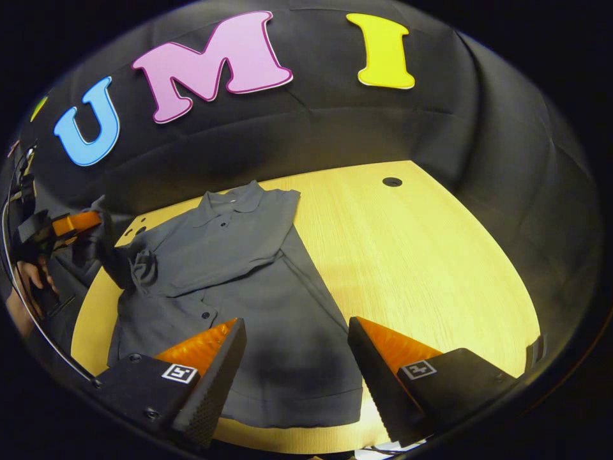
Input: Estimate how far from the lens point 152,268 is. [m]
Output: It's 0.369 m away.
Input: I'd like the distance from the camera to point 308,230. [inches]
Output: Its depth is about 16.7 in.
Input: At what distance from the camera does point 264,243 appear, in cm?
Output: 40.1 cm or so.
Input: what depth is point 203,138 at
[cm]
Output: Roughly 44.7 cm from the viewpoint.
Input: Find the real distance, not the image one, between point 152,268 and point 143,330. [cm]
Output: Around 17.5 cm.
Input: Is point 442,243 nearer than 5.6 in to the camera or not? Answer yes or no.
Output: No
